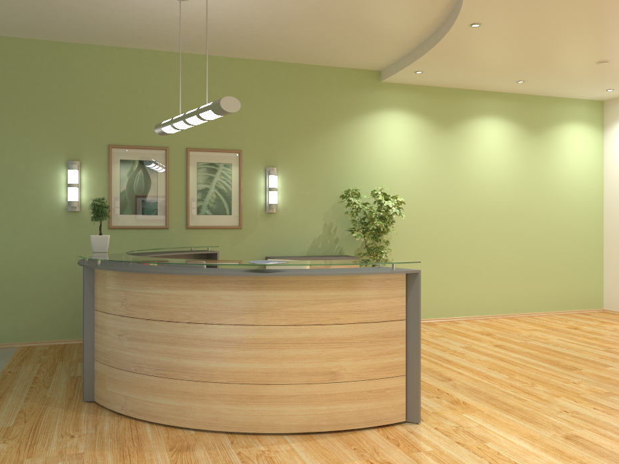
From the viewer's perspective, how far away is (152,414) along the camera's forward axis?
4154 millimetres

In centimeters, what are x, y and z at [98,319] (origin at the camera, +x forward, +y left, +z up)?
(456, 161, -67)

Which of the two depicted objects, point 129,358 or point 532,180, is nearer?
point 129,358

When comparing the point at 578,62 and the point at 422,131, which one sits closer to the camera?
the point at 578,62

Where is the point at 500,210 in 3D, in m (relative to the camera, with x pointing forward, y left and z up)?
(8.81, -2.83, 0.32)

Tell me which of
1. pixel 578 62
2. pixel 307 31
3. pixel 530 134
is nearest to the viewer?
pixel 307 31

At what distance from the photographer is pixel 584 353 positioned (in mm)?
6433

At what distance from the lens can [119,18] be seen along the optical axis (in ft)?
19.9

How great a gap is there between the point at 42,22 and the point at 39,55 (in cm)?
68

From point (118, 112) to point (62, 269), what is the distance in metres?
1.95

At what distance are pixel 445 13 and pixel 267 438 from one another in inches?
173

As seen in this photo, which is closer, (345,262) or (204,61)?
(345,262)

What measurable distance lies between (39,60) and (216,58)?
2.04 meters

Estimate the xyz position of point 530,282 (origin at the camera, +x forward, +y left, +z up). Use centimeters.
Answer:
(900, -333, -76)

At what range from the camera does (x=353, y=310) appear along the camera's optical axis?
4.01 meters

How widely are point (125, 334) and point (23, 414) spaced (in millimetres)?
983

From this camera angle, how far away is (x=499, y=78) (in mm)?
7937

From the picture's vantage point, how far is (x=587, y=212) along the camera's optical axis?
9.33 metres

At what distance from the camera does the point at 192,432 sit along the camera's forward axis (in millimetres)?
4010

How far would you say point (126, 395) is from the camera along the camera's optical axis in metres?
4.29

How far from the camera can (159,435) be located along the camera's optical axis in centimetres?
395

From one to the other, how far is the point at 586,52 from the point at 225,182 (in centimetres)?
450

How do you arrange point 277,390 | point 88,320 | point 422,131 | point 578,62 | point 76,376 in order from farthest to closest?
point 422,131
point 578,62
point 76,376
point 88,320
point 277,390
